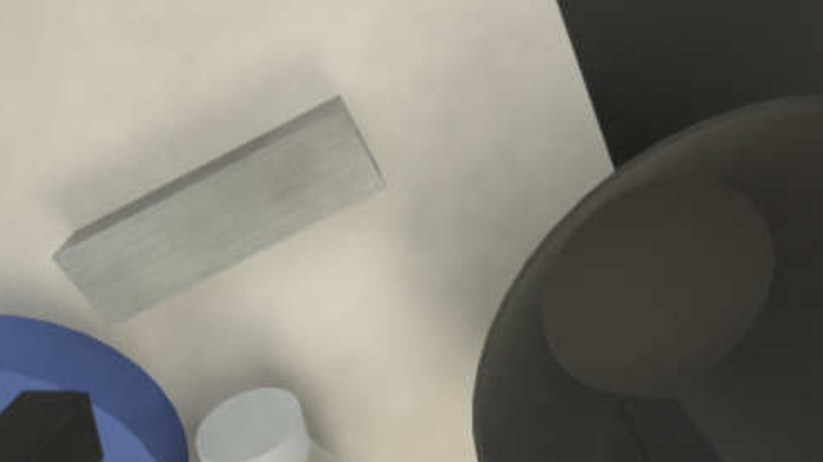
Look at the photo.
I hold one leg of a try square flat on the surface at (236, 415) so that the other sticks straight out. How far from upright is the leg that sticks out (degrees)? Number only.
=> 90
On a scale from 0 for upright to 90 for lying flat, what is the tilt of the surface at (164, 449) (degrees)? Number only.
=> 0
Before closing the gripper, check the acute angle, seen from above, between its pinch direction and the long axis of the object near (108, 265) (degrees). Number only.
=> 26
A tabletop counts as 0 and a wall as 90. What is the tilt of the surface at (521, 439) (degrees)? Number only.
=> 54
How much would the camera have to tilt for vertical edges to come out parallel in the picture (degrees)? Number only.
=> 64
